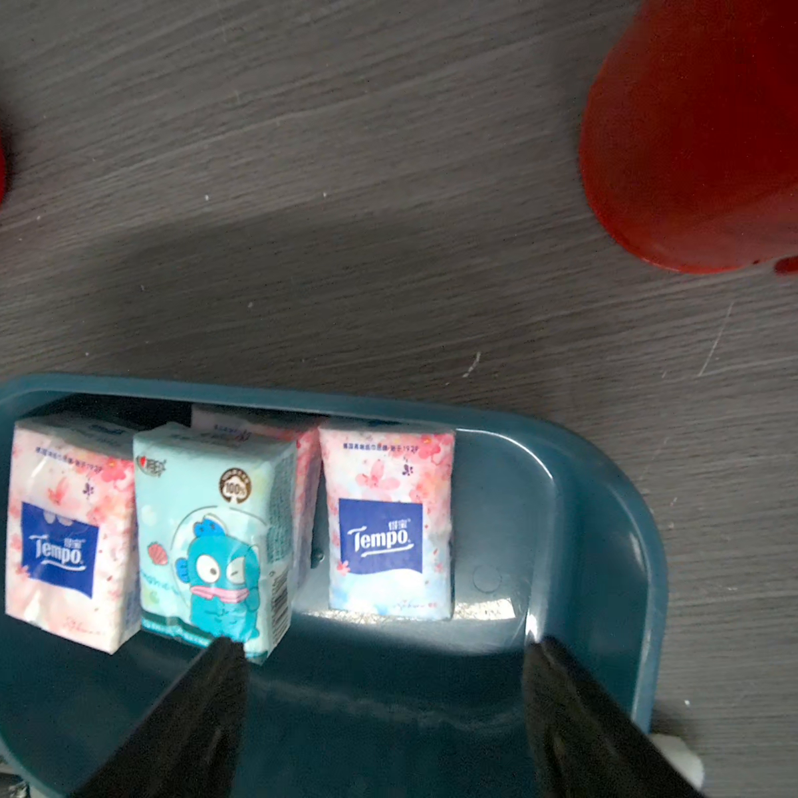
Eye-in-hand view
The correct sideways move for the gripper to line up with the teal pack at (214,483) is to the left.
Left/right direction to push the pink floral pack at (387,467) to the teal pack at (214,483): left.
